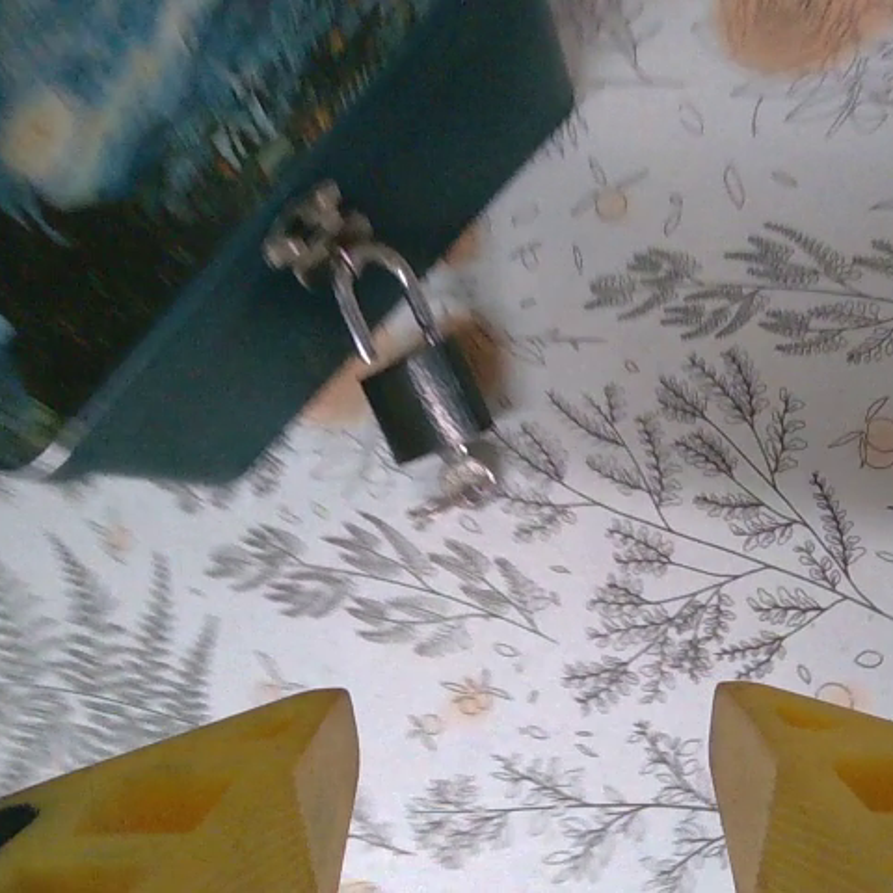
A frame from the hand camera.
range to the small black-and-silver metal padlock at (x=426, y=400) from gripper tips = 11 cm
